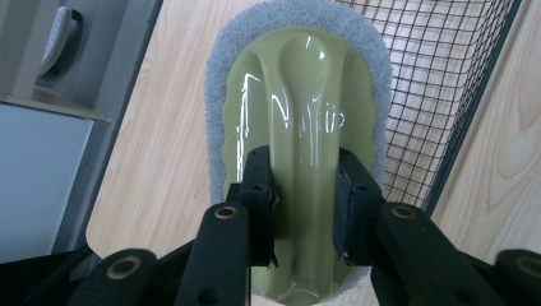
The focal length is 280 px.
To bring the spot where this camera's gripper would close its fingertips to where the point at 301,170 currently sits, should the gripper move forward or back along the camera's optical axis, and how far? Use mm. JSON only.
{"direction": "back", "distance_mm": 27}

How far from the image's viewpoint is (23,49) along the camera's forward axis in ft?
3.316

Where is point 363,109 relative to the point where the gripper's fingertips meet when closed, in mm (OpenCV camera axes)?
(23, -23, -17)

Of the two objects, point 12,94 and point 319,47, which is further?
point 12,94

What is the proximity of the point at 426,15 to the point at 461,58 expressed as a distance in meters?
0.053

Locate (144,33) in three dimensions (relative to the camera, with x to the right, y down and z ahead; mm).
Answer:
(-593, -564, 1297)

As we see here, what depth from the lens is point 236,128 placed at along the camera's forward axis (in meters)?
0.103

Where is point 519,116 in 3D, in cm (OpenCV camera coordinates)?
(20.6, -3.0, 22.7)

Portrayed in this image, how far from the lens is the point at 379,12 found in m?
0.280

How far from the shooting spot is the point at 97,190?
133.2cm

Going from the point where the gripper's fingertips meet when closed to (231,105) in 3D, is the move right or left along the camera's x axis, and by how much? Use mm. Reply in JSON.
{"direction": "left", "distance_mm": 24}

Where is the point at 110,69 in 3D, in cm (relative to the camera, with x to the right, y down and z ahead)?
(-81.0, -42.4, 139.0)

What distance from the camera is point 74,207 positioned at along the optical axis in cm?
135.4

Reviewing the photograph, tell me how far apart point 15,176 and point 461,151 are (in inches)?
59.21

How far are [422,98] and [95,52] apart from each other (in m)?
1.681

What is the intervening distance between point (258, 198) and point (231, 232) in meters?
0.014

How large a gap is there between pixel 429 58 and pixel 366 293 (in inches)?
9.14

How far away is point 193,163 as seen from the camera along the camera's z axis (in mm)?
369

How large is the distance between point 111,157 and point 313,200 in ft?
1.460

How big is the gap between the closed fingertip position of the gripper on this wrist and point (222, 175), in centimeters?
3.5

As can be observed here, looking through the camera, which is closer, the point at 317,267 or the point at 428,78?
the point at 317,267

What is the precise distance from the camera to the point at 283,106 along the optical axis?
3.32 inches

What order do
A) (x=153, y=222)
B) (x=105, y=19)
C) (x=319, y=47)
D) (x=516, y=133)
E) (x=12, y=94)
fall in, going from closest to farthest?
1. (x=319, y=47)
2. (x=516, y=133)
3. (x=153, y=222)
4. (x=12, y=94)
5. (x=105, y=19)

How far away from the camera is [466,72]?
0.792 feet

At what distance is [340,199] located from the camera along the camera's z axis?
0.084 m

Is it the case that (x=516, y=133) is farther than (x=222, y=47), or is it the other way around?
(x=516, y=133)

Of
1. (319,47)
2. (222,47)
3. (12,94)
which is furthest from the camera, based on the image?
(12,94)
